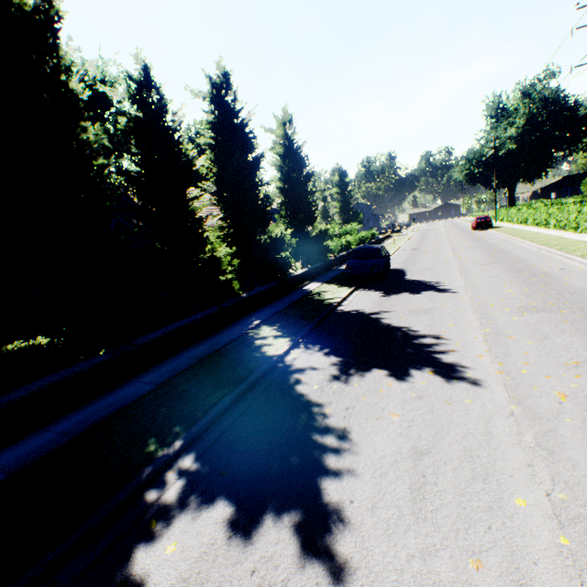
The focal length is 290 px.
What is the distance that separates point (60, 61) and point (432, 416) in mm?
9759

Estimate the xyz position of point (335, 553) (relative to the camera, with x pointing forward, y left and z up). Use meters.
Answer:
(2.68, -0.38, -2.37)

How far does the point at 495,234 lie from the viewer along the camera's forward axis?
28.7m

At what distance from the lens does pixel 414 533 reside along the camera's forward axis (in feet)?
8.98

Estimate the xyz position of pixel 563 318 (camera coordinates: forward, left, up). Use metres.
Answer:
(6.91, -6.36, -0.59)

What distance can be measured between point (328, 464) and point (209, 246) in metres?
11.7

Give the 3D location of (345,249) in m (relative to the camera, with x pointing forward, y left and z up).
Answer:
(26.81, -4.73, 4.06)

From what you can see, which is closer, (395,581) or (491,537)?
(395,581)

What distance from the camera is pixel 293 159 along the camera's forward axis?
62.8 ft

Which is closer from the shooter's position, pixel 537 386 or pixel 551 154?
pixel 537 386

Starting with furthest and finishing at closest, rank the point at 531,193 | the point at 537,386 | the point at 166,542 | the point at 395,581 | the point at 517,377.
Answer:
1. the point at 531,193
2. the point at 517,377
3. the point at 537,386
4. the point at 166,542
5. the point at 395,581

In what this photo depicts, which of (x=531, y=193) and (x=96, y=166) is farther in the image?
(x=531, y=193)

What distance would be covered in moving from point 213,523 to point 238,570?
0.62 metres

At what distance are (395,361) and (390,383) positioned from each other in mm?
907

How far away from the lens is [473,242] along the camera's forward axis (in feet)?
80.8

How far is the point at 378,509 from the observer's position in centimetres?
302

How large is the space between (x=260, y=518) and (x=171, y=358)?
5.84 metres

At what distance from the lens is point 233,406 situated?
5395 mm

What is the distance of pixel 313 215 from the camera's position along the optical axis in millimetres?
19672

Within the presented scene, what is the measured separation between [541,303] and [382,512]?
814 centimetres

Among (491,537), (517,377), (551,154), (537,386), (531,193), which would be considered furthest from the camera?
(531,193)

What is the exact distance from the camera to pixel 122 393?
6418 mm

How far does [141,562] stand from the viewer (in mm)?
2873
